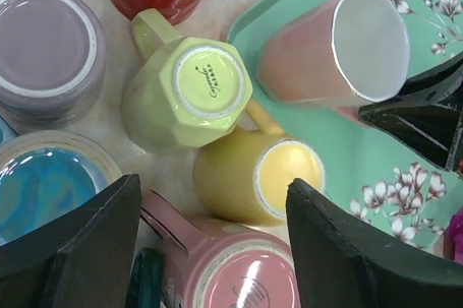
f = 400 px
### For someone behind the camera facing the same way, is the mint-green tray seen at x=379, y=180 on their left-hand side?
no

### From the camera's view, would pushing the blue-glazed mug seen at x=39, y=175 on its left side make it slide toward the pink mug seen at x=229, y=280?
yes

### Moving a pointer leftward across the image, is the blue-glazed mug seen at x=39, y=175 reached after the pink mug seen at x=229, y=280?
yes

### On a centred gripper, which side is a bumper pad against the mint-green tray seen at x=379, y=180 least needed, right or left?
left

